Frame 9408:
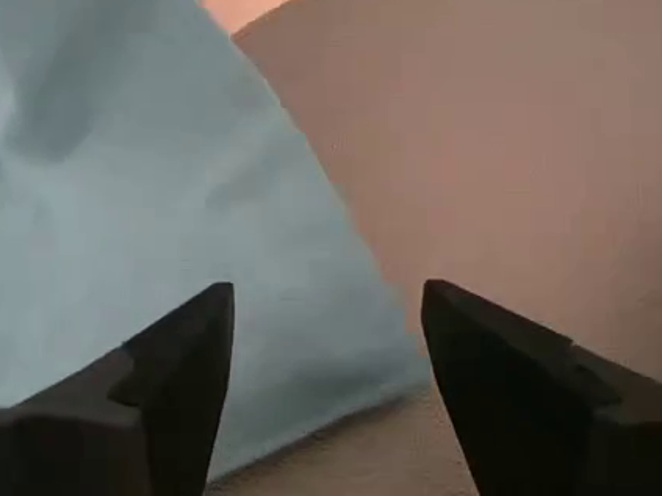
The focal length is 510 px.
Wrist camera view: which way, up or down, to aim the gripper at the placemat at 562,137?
Up.
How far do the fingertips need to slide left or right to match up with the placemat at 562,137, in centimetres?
Right: 8.0 centimeters.
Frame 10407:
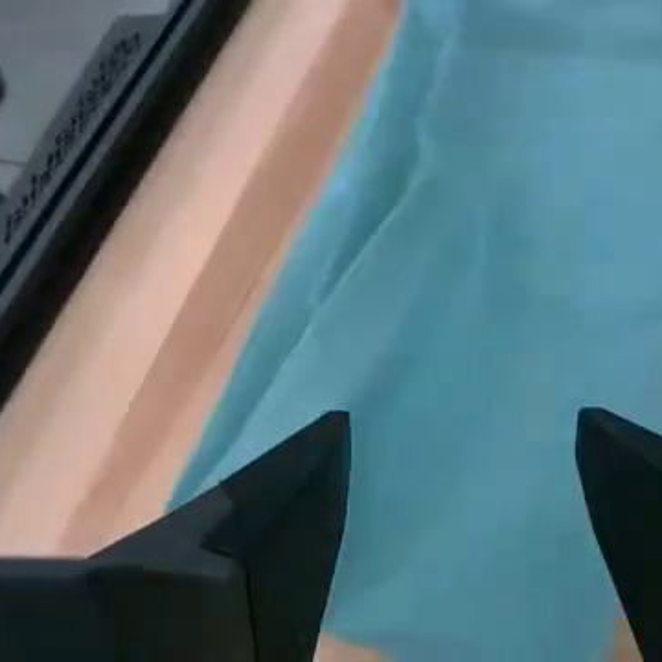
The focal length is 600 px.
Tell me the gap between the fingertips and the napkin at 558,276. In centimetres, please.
9.5 centimeters.
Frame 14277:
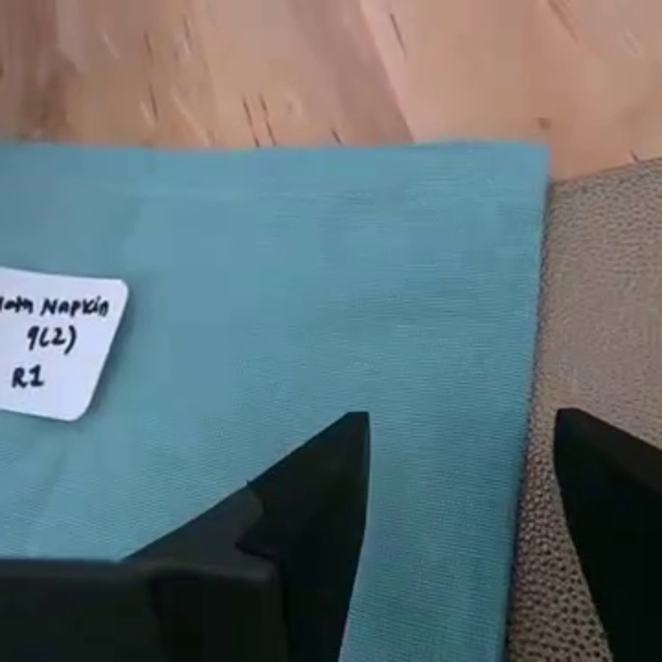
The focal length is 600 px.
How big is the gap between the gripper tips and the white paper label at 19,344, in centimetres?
11.6 centimeters.
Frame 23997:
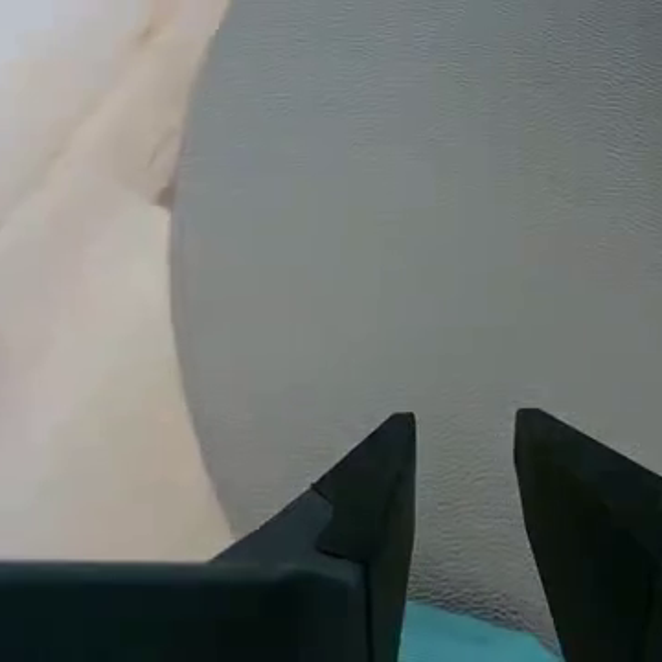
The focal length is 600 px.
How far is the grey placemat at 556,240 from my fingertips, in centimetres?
9.3 centimeters.
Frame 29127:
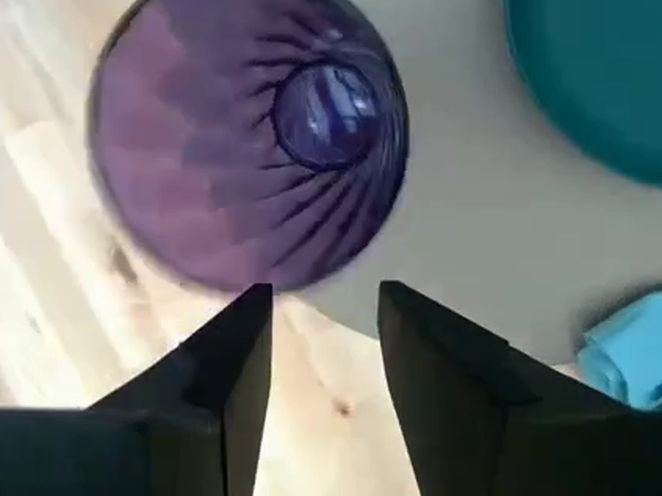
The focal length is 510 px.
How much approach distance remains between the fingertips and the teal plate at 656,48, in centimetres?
14.9 centimeters.
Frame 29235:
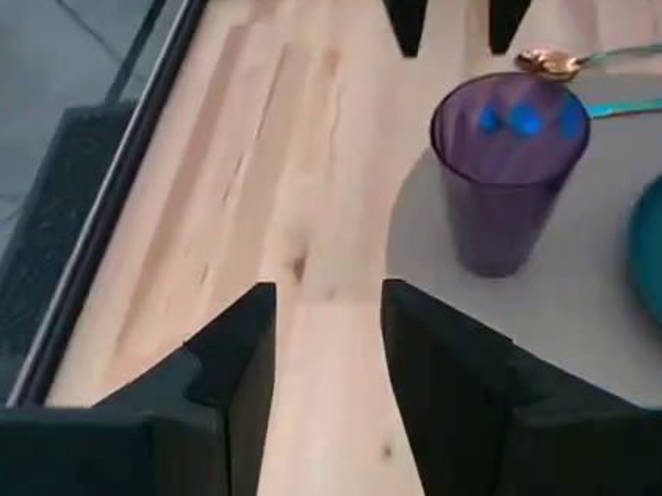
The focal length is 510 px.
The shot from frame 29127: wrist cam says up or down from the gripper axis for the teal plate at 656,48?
Up.
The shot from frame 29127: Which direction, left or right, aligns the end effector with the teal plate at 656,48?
Right.
